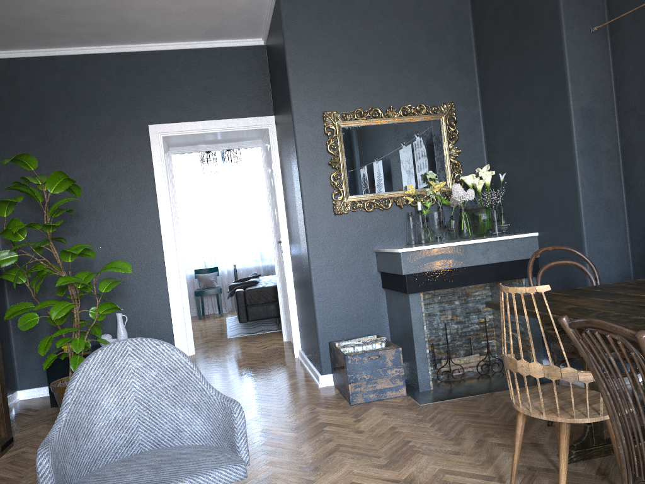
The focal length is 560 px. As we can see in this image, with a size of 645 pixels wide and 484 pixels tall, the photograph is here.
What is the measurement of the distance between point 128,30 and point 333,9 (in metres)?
1.77

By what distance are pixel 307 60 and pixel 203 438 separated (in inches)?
118

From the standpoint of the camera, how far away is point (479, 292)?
4351 millimetres

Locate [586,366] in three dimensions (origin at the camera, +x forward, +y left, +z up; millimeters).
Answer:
(2476, -1168, -512)

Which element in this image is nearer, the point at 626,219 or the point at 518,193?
the point at 626,219

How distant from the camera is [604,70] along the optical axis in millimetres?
3353

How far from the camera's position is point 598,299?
7.52ft

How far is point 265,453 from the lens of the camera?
2965 mm

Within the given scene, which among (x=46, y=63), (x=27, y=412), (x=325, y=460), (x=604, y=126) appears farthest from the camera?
(x=46, y=63)

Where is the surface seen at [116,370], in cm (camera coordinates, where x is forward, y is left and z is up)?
(203, 75, -43)

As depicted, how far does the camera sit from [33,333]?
487 centimetres

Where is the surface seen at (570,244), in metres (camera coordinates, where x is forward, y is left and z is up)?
(3.48, -1.54, 0.04)

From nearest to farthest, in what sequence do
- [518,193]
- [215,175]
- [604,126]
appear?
1. [604,126]
2. [518,193]
3. [215,175]

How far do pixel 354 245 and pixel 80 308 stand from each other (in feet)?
8.37

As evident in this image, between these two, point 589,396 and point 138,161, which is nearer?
point 589,396

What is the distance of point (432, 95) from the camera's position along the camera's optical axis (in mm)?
4318

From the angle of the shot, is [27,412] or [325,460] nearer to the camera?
[325,460]

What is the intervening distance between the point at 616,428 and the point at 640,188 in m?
2.16

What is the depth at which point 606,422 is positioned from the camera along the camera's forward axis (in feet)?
6.81

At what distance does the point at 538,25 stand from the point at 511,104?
1.89 feet

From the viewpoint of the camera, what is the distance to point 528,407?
2.12m

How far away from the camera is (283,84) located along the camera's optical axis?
14.3ft

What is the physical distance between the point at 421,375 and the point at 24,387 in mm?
3470
